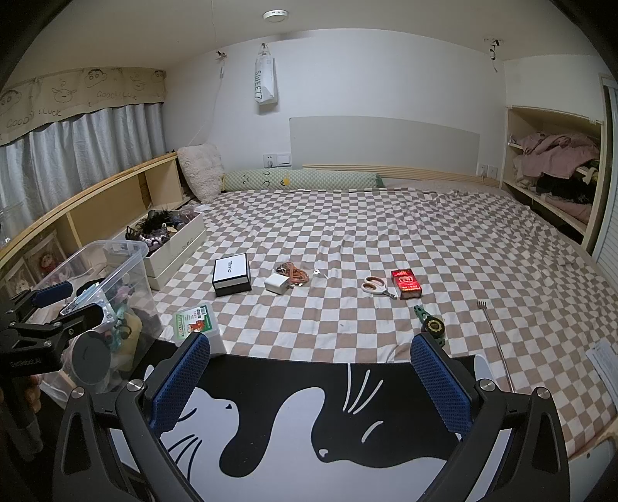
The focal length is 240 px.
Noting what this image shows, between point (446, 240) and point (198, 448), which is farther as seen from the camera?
point (446, 240)

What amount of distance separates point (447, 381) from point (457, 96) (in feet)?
4.989

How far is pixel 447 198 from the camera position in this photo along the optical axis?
1.017 m

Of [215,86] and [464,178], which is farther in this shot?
[464,178]

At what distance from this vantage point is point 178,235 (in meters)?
0.645

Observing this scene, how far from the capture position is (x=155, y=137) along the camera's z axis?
110.7 cm

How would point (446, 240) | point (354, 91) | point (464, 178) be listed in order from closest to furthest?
1. point (446, 240)
2. point (354, 91)
3. point (464, 178)

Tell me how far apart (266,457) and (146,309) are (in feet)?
1.179

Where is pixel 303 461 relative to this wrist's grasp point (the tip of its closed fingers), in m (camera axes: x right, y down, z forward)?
(-0.011, 0.220, 0.105)

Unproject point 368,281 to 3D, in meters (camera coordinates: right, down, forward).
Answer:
(0.139, 0.040, 0.570)

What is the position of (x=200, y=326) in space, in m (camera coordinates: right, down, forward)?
(-0.196, 0.107, 0.381)

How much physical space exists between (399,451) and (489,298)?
0.427 metres

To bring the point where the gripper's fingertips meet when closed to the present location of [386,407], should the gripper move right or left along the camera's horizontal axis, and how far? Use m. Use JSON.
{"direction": "right", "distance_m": 0.111}

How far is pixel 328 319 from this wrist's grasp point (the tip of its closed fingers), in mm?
354

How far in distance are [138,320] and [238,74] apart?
4.435 ft

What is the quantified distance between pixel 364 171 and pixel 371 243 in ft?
2.320

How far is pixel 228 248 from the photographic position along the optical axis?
29.84 inches

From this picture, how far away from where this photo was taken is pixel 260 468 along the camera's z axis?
0.224 m

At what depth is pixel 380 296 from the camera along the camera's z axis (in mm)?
527

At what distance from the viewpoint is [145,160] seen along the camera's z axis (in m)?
1.052

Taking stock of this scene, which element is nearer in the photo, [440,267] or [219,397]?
[219,397]

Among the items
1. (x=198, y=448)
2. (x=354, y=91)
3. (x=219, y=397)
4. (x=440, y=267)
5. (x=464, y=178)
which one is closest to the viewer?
(x=198, y=448)

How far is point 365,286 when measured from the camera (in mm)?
559

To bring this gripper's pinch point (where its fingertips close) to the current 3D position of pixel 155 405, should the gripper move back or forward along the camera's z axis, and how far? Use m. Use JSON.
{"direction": "back", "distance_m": 0.070}

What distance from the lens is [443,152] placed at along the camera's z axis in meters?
1.119

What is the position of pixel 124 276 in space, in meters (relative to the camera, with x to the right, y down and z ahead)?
(-0.325, 0.020, 0.323)

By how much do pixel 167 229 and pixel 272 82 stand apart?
0.939 m
